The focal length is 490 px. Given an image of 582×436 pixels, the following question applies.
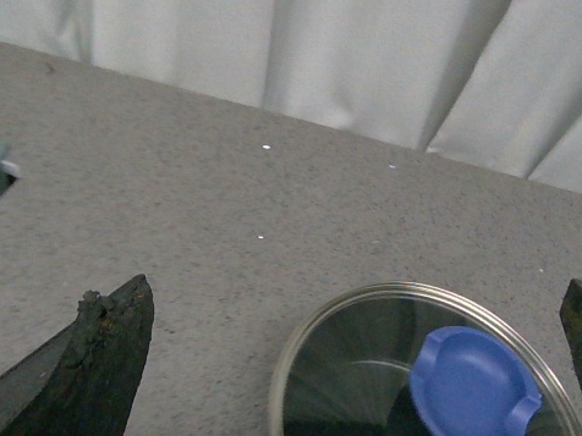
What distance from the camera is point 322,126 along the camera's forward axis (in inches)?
21.89

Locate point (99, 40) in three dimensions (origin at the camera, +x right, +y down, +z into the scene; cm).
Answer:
(-21.2, -19.7, 54.2)

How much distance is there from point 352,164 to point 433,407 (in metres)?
0.342

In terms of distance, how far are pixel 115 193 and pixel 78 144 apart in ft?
0.252

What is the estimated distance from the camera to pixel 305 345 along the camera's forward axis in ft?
0.862

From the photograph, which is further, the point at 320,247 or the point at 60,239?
the point at 320,247

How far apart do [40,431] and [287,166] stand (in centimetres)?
43.8

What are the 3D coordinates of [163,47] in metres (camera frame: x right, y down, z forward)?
(-0.138, -0.185, 0.526)

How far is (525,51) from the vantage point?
442 mm

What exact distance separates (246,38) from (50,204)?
248 mm

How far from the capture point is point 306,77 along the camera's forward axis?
0.529 m

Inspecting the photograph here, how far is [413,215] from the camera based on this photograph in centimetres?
47.9

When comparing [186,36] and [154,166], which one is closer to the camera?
[154,166]

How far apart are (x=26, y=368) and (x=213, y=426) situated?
0.258 metres

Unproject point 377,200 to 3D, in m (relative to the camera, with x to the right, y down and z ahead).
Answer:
(0.086, -0.017, 0.485)

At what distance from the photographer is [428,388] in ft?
0.684

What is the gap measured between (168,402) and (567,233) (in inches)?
16.79

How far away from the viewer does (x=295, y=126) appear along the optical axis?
546 millimetres

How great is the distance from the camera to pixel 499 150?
0.541 meters

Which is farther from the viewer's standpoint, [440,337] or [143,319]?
[440,337]

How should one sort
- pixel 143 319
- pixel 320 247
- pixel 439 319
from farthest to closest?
1. pixel 320 247
2. pixel 439 319
3. pixel 143 319

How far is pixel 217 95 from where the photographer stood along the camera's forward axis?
21.89 inches

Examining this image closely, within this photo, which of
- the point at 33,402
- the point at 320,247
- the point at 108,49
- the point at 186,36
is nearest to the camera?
the point at 33,402
